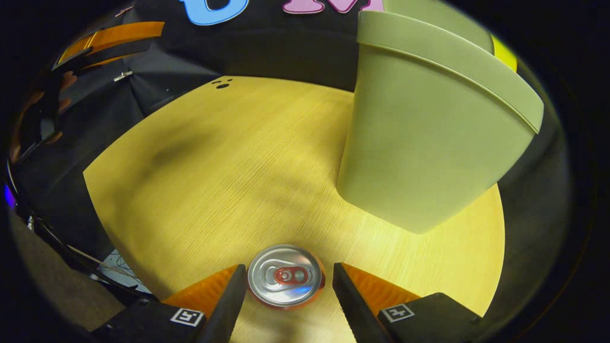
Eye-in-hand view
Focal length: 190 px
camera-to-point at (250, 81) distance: 0.624 m
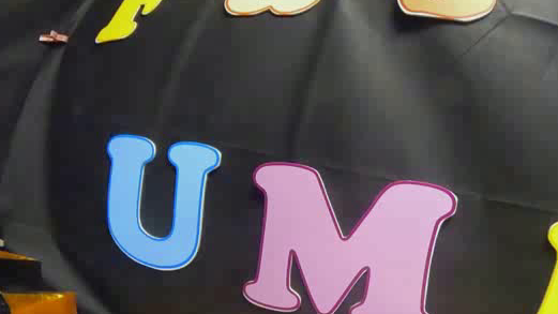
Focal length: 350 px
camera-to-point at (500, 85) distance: 0.457 m
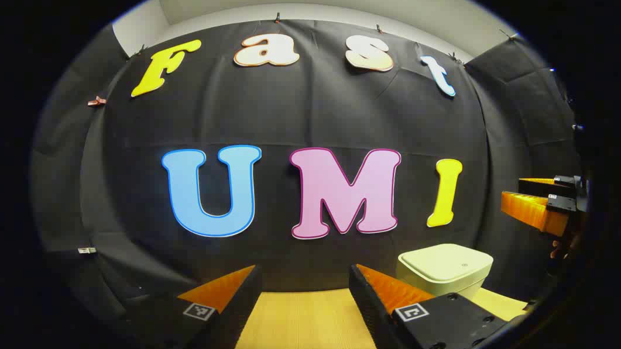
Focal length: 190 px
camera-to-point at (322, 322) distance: 0.387 m
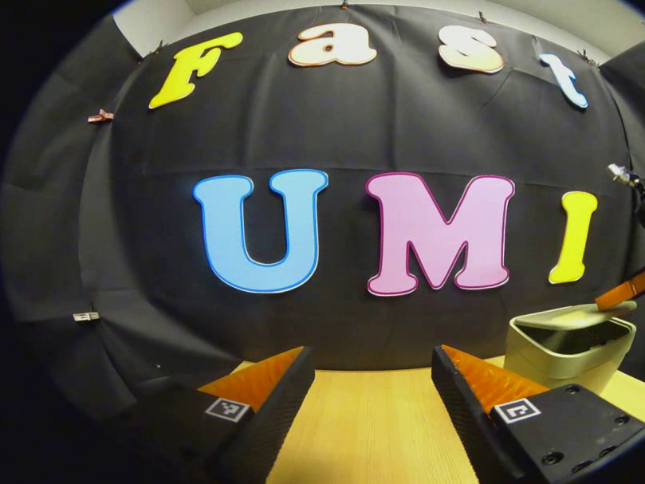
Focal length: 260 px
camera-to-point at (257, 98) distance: 0.534 m
